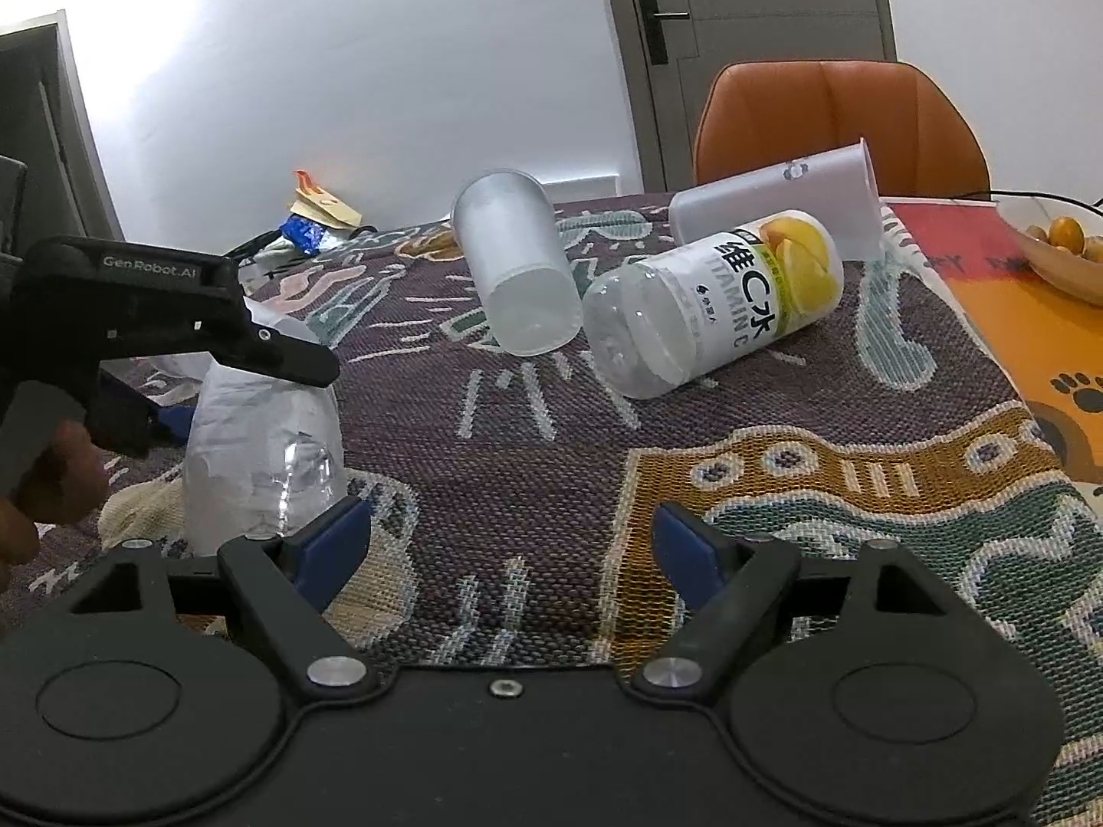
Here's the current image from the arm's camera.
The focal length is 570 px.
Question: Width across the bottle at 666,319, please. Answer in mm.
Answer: 56 millimeters

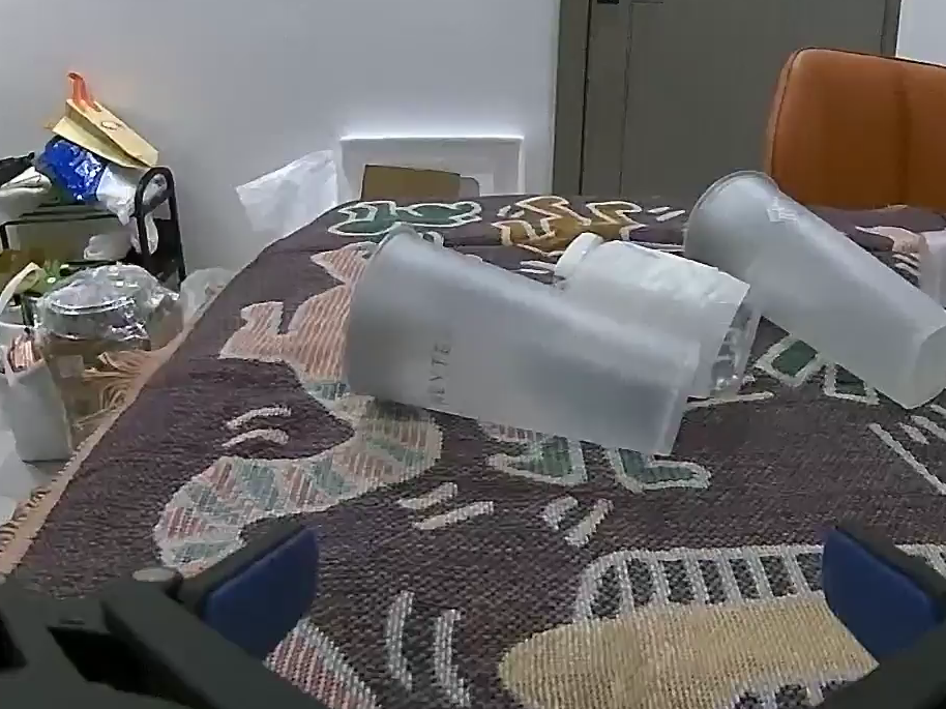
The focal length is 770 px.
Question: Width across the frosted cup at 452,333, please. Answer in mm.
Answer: 63 millimeters

